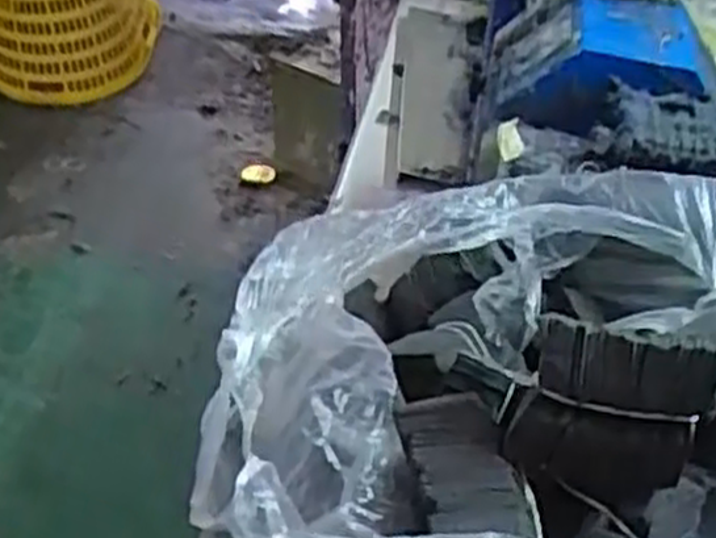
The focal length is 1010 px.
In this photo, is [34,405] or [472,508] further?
[34,405]

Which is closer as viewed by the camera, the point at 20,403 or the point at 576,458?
the point at 576,458

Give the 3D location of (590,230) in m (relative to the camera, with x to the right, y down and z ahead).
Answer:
(0.149, -0.024, 0.640)

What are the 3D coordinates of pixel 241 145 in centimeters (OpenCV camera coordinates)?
(-24.6, -26.0, 219.3)

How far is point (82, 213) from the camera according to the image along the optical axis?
2021 mm

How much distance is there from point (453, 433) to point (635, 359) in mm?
107

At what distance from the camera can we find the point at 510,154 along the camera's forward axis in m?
0.78

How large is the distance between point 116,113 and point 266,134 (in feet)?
1.06

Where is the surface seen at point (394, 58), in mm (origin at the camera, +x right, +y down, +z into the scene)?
(47, -257, 1259)

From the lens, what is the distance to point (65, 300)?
1.87m

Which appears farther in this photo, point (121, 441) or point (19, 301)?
point (19, 301)

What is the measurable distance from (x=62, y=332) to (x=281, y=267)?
1.26 metres

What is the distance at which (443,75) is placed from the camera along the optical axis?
4.064 feet

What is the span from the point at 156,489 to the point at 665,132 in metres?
1.08

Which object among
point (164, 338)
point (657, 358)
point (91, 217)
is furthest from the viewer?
point (91, 217)

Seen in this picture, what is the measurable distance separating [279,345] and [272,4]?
187.5 cm

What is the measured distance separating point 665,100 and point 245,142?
4.949 feet

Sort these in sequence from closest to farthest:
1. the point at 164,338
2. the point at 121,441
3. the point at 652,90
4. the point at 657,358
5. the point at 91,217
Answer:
1. the point at 657,358
2. the point at 652,90
3. the point at 121,441
4. the point at 164,338
5. the point at 91,217

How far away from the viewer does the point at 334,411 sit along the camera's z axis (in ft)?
1.93

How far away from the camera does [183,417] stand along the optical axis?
170.5cm

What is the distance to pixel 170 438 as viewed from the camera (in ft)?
5.44

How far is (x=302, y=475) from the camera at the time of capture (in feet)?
1.88

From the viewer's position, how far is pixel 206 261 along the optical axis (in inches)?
76.68
